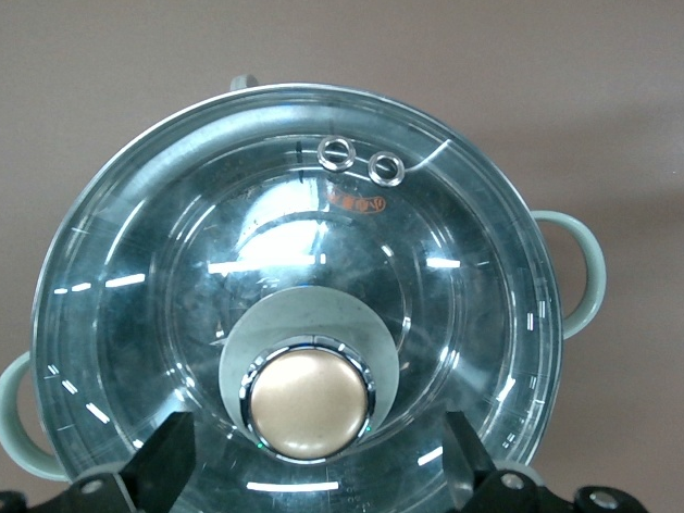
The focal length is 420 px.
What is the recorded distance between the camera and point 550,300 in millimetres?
190

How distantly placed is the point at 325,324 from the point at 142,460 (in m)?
0.068

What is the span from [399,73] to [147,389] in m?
0.269

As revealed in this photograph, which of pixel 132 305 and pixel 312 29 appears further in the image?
pixel 312 29

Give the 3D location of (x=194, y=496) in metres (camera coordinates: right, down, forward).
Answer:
(-0.072, 0.117, 0.203)

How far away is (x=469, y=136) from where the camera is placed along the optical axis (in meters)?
0.322

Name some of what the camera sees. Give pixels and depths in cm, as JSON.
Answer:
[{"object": "tan knob", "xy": [310, 401], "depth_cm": 13.5}]

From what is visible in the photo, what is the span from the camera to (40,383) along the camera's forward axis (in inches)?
7.28

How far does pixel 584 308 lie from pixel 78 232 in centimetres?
24.7

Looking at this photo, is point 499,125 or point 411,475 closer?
point 411,475

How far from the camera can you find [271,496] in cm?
20.6

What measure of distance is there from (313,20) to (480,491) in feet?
1.037

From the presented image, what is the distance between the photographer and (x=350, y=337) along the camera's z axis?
149mm

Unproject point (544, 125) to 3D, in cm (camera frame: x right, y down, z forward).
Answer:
(15.7, -10.2, 32.5)

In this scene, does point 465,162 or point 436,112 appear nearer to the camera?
point 465,162

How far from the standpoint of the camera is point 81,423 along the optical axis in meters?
0.195

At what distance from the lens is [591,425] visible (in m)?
0.348

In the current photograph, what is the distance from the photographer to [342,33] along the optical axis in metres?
0.311
